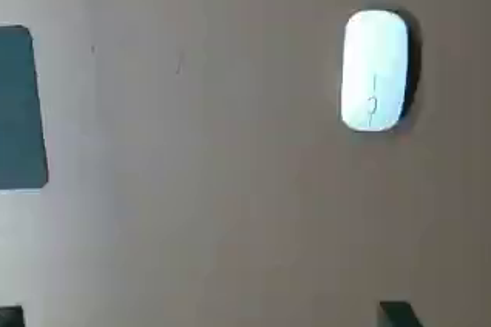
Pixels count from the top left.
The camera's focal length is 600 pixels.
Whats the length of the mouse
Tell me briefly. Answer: 0.111 m, roughly.
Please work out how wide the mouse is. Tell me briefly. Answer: Probably around 0.058 m.
